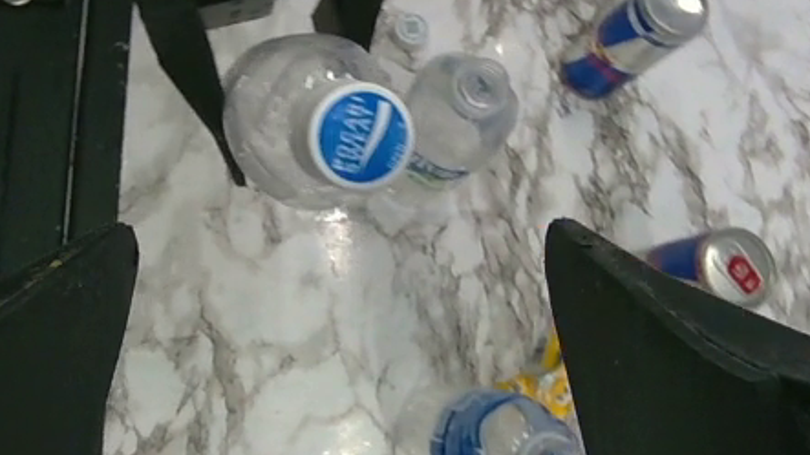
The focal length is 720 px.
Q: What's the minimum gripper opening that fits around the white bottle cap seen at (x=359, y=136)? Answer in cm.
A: 2.9 cm
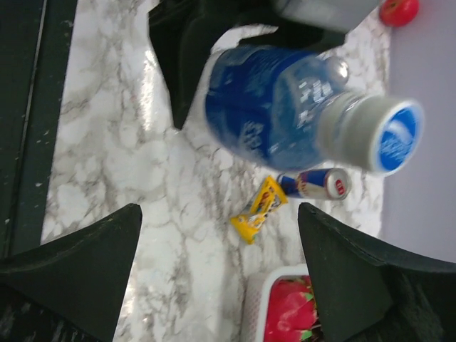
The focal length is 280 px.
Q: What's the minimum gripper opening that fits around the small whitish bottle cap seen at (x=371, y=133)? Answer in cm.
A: 3.8 cm
